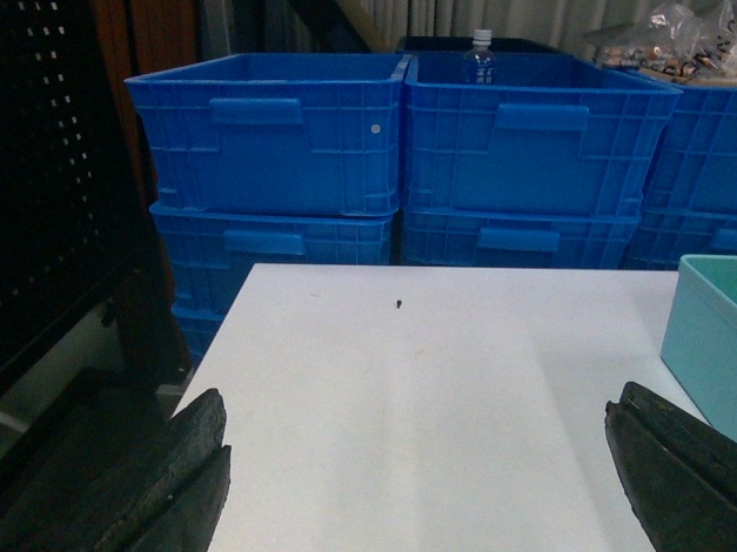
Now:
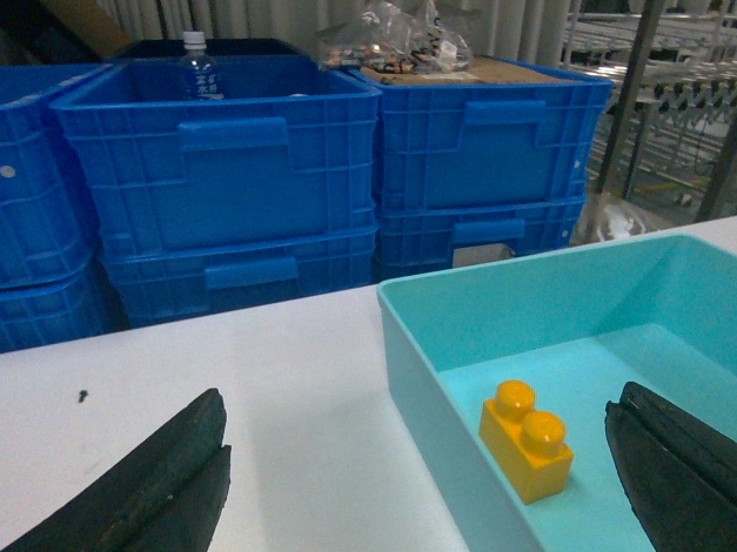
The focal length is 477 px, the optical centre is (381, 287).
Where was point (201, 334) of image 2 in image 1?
[479, 280]
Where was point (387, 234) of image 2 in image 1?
[642, 228]
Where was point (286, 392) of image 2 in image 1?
[560, 338]
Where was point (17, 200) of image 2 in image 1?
[374, 151]
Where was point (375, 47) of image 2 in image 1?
[656, 49]
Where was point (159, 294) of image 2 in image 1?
[438, 244]
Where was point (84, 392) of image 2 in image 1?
[399, 302]
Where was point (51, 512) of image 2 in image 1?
[394, 376]
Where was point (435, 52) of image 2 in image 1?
[722, 56]
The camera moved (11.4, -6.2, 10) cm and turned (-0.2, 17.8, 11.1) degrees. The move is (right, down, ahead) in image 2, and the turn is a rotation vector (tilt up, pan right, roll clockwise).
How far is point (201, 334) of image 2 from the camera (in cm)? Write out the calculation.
Match in image 1: (479, 280)
Lens distortion: small
Without the rotation = (479, 280) rotated by (0.2, -17.8, -11.1) degrees = (327, 274)
Parallax in x = 327 − 201 = 126 px
Pixels from centre = 327 − 381 = -54 px
Depth = (focal length × move right − pixels from centre × move ahead) / parallax = (477 × 11.4 − (-54) × 10) / 126 = (5437.8 − (-540)) / 126 = 5977.8 / 126 = 47.4 cm
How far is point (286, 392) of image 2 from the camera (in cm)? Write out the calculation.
Match in image 1: (560, 338)
Lens distortion: small
Without the rotation = (560, 338) rotated by (0.2, -17.8, -11.1) degrees = (411, 314)
Parallax in x = 411 − 286 = 125 px
Pixels from centre = 411 − 381 = 30 px
Depth = (focal length × move right − pixels from centre × move ahead) / parallax = (477 × 11.4 − 30 × 10) / 125 = (5437.8 − 300) / 125 = 5137.8 / 125 = 41.1 cm
